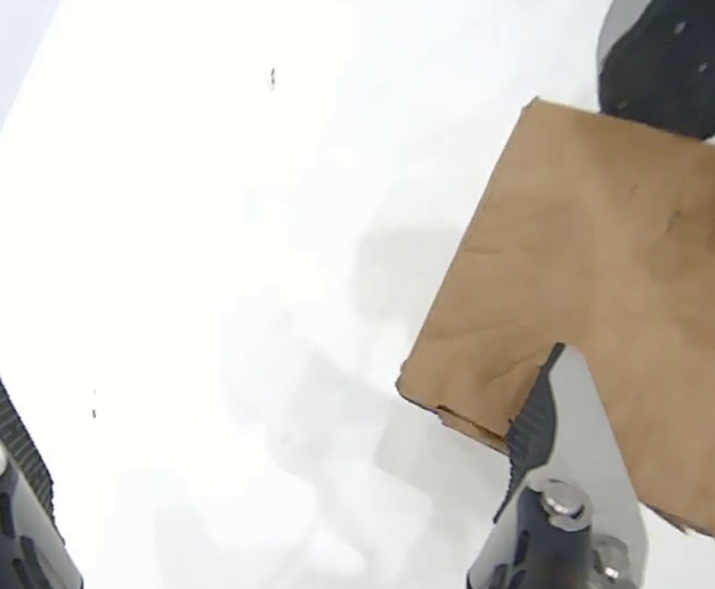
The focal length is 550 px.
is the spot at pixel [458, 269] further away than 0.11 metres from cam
yep
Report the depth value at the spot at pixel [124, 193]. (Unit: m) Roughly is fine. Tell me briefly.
The spot at pixel [124, 193] sits 0.26 metres from the camera.
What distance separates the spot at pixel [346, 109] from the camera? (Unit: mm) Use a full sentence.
The estimated depth of the spot at pixel [346, 109] from the camera is 240 millimetres.
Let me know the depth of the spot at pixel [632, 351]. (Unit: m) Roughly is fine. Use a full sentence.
Measured from the camera, the spot at pixel [632, 351] is 0.13 metres away.
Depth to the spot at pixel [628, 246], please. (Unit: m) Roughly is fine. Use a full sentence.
Measured from the camera, the spot at pixel [628, 246] is 0.14 metres away.
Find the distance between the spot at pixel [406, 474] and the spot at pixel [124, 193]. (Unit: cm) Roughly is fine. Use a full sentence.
The vector from the spot at pixel [406, 474] to the spot at pixel [124, 193] has a length of 18 centimetres.
